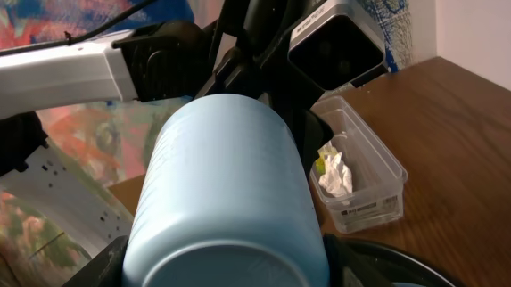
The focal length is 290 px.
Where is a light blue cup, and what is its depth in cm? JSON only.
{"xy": [225, 258], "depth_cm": 7.6}
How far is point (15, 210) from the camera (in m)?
1.275
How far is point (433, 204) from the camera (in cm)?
47.6
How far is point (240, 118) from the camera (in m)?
0.115
